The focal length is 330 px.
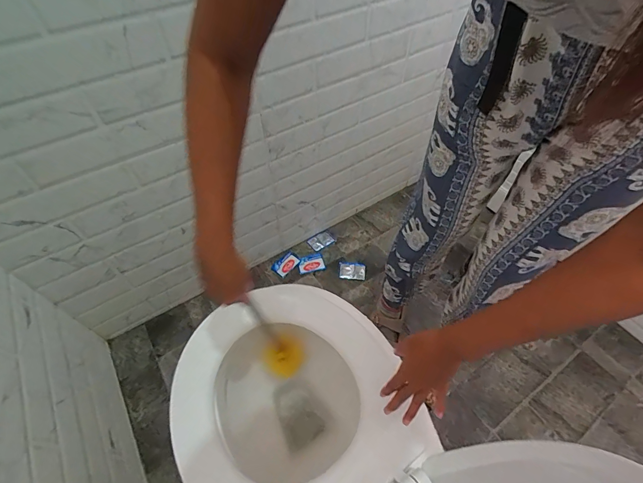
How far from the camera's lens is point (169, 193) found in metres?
0.766

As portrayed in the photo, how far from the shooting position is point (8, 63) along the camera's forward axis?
476 mm

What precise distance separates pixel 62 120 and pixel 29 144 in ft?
0.208

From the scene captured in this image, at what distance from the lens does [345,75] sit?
2.708ft

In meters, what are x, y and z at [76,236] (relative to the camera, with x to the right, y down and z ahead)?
(-0.510, -0.010, 0.698)

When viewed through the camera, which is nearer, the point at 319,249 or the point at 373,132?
the point at 373,132

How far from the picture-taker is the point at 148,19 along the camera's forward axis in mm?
513

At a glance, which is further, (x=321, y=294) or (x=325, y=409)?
(x=325, y=409)

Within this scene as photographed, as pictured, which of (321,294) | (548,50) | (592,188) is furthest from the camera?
(321,294)

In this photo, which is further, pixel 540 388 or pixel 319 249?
pixel 319 249

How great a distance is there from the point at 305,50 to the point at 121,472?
96.3 centimetres

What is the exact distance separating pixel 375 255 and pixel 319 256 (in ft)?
0.648

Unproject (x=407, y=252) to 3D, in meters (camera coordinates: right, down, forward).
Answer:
(0.182, 0.024, 0.707)

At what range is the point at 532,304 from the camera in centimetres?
32.7

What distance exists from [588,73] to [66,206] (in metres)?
0.823

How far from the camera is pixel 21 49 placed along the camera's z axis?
476mm

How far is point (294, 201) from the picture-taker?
103.5 cm

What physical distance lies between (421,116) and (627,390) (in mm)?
991

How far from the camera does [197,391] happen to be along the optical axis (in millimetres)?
535

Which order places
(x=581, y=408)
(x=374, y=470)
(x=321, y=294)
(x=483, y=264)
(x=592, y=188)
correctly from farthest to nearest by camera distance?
(x=581, y=408) > (x=321, y=294) > (x=483, y=264) > (x=374, y=470) > (x=592, y=188)

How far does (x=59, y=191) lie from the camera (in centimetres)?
61.4

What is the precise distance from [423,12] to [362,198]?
592mm

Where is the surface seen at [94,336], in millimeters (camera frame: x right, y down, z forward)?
(-597, 251, 879)
